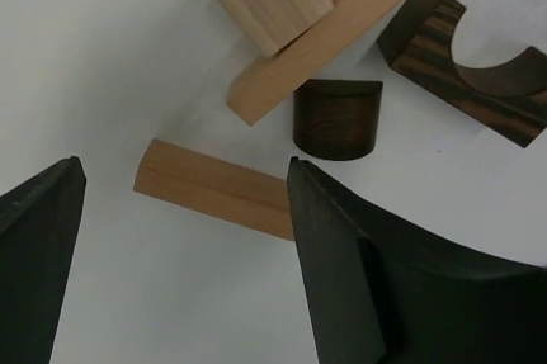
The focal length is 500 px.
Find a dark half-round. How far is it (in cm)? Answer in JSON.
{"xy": [338, 118], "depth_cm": 19.5}
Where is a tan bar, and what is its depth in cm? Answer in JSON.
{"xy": [213, 188], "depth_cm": 21.1}
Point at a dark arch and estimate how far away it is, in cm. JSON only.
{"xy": [490, 99], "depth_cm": 16.9}
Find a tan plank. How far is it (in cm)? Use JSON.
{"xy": [315, 53], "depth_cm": 17.8}
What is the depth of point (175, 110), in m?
0.223
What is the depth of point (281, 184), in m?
0.225
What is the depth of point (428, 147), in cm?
21.1
